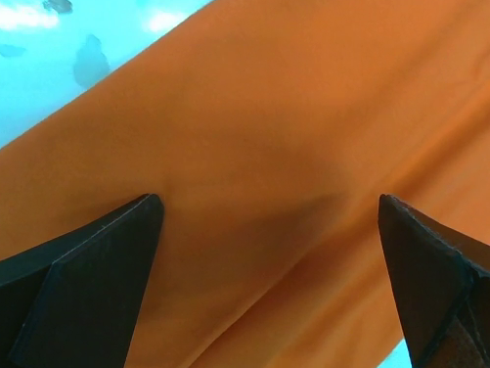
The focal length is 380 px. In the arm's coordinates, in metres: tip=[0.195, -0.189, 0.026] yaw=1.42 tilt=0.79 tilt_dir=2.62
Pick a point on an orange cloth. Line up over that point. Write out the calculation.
Orange cloth: pixel (407, 55)
Where the gripper would land: (256, 194)
Gap right in the image ≈ 0.074 m
Gap up in the image ≈ 0.062 m
Image right, in the arm's axes = (cos(yaw), sin(yaw)) = (cos(1.42), sin(1.42)) = (0.150, 0.989)
Image up, in the arm's axes = (-sin(yaw), cos(yaw)) = (-0.989, 0.150)
Move = gap right × image right + gap up × image up = 0.074 × (0.150, 0.989) + 0.062 × (-0.989, 0.150) = (-0.050, 0.082) m
Goal = tip + move = (0.195, -0.189) + (-0.050, 0.082) = (0.145, -0.107) m
Distance to move = √((-0.050)² + 0.082²) = 0.096 m
Already lined up (within 0.02 m)? 0.096 ≥ 0.02, so no
